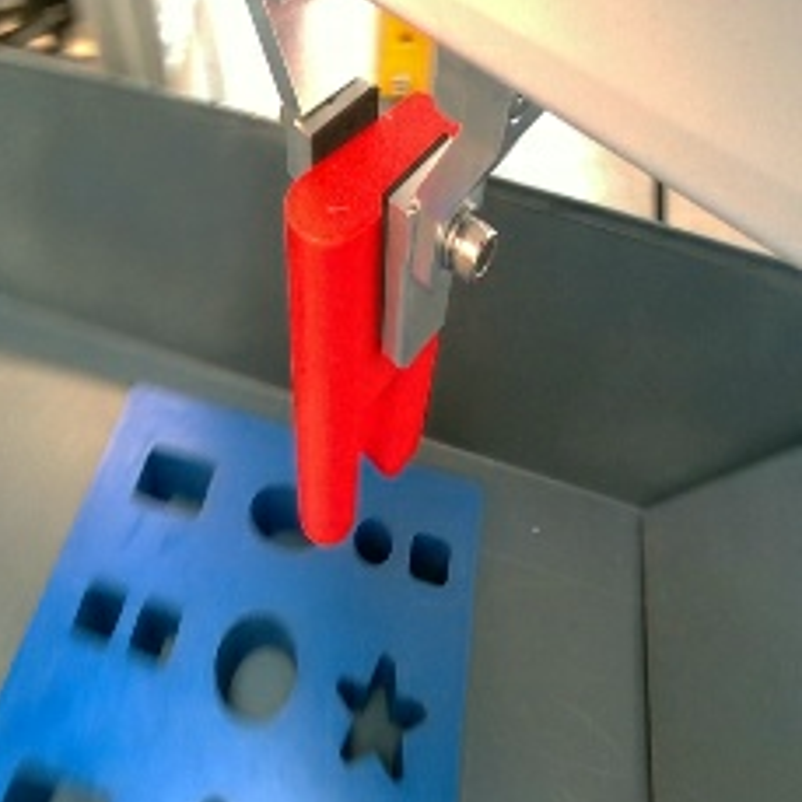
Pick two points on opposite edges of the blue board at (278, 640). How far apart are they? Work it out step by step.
Real size ≈ 22.9 cm
Edge pixels: (33, 622), (466, 655)
Apparent size = √((466 − 33)² + (655 − 622)²) = 434 px
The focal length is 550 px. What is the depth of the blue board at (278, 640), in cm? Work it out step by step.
Depth = focal length × real size ÷ apparent size = 550 × 22.9 ÷ 434 = 29.0 cm
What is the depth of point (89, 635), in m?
0.297
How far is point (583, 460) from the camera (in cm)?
38.1
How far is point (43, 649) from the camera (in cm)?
28.0
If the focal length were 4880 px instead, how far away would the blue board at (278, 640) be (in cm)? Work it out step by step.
Depth = focal length × real size ÷ apparent size = 4880 × 22.9 ÷ 434 = 257.5 cm
